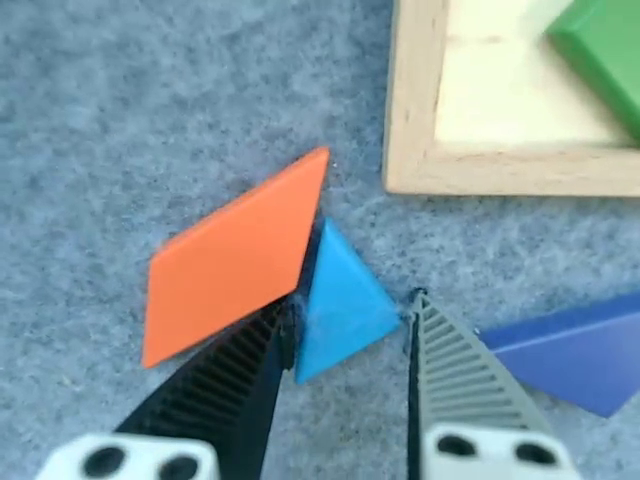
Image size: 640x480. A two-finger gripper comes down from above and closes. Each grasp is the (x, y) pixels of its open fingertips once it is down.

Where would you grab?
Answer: [[175, 199], [277, 317]]

